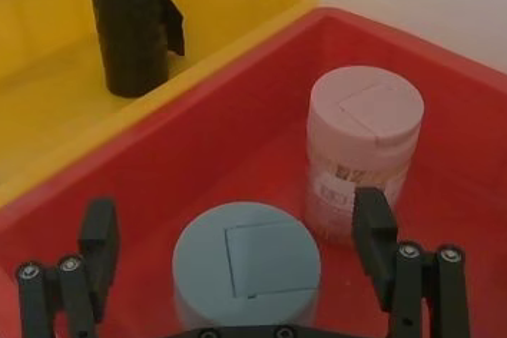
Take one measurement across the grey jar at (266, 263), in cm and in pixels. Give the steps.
Physical span ≈ 4.8 cm
Edges: (172, 266), (319, 262)
Apparent span = √((319 - 172)² + (266 - 262)²) = 147 px
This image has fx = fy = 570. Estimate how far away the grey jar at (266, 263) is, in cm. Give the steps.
Distance = focal length · physical span / apparent span = 570 · 4.8 / 147 = 18.6 cm
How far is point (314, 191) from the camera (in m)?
0.265
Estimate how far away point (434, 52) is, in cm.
29.4
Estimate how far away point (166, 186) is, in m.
0.277
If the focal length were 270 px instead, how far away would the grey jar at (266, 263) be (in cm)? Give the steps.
Distance = focal length · physical span / apparent span = 270 · 4.8 / 147 = 8.8 cm
